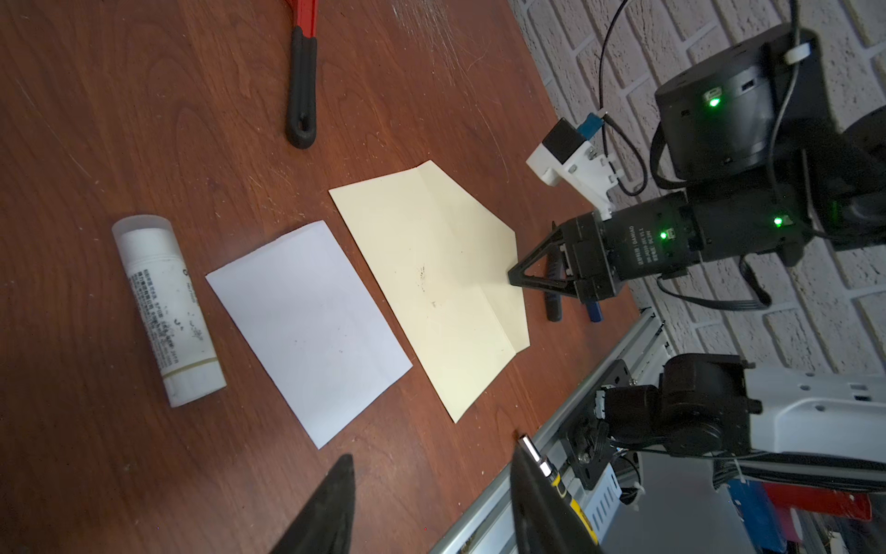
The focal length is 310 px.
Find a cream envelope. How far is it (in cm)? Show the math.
Location: (432, 287)
Edges: (399, 172), (504, 367)
Size in pixels = sqrt((504 - 399)^2 + (367 - 172)^2) = 221 px
True size ≈ 22.1 cm
Depth = focal length * true size / size in pixels = 310 * 22.1 / 221 = 31.0 cm
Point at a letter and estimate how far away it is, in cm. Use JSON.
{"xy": [307, 326], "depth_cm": 22.2}
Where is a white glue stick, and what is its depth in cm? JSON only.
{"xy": [167, 312], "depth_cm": 16.4}
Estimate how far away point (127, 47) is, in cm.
20.9
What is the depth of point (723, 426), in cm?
29.4
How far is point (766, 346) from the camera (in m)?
0.520
